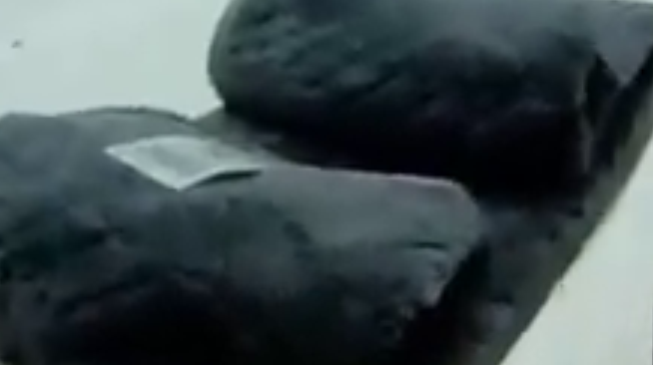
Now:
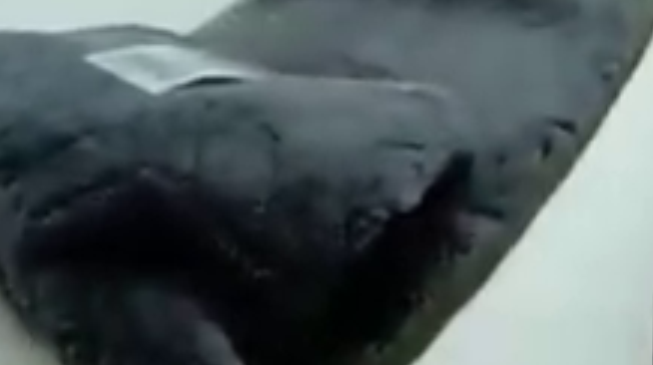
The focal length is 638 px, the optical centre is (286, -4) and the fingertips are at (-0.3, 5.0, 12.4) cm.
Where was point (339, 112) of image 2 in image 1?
[362, 209]
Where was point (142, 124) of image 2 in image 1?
[166, 222]
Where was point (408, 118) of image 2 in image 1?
[429, 216]
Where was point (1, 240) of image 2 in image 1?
[24, 333]
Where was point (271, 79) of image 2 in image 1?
[287, 171]
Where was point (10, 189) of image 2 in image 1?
[33, 284]
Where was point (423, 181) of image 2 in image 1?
[444, 277]
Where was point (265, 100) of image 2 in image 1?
[288, 197]
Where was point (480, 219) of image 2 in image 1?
[496, 309]
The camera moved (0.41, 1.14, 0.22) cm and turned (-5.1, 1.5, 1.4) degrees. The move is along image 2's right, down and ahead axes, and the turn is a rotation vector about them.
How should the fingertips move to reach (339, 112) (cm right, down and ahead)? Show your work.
In image 1: (362, 209)
Lens distortion: too large to triangulate
Depth by eye ≈ 15.7 cm
Right of the camera = (x - centre x) × depth / focal length = (339 - 286) × 15.7 / 638 = 1.3 cm
Down from the camera = (y - centre y) × depth / focal length = (112 - (-4)) × 15.7 / 638 = 2.9 cm
From the fingertips = (right, down, depth) - fingertips = (1.3, 2.9, 15.7) - (-0.3, 5.0, 12.4) = (1.6, -2.1, 3.3) cm
Between the fingers? no
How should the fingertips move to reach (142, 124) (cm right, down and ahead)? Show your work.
In image 1: (166, 222)
Lens distortion: too large to triangulate
Depth by eye ≈ 14.7 cm
Right of the camera = (x - centre x) × depth / focal length = (142 - 286) × 14.7 / 638 = -3.3 cm
Down from the camera = (y - centre y) × depth / focal length = (124 - (-4)) × 14.7 / 638 = 2.9 cm
From the fingertips = (right, down, depth) - fingertips = (-3.3, 2.9, 14.7) - (-0.3, 5.0, 12.4) = (-3.0, -2.1, 2.3) cm
Between the fingers? no
